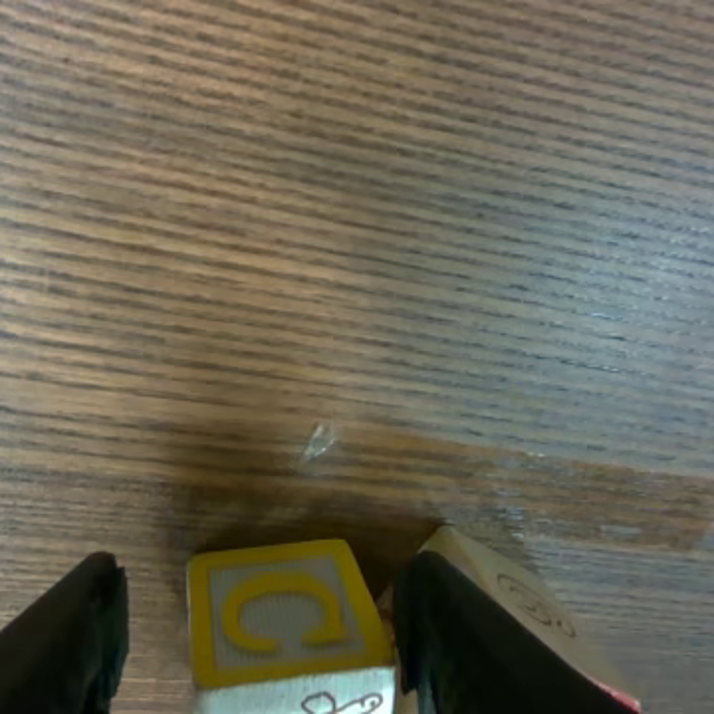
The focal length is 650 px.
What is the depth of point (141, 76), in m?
0.09
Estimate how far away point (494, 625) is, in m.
0.07
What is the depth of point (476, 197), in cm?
10.0
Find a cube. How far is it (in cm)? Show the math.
Pixel: (290, 637)
Endpoints: (191, 626), (383, 626)
Apparent span = 383 − 191 = 192 px
Real span ≈ 2.9 cm
Distance from the camera = focal length × real span / apparent span = 650 × 2.9 / 192 = 9.8 cm
